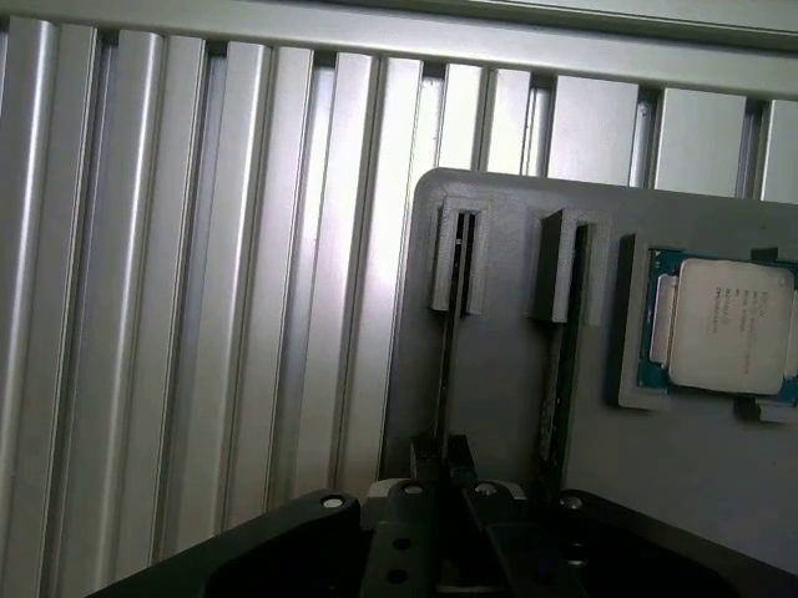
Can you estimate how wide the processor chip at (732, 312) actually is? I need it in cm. 3.8 centimeters
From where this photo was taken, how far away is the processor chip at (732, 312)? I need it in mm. 156 millimeters
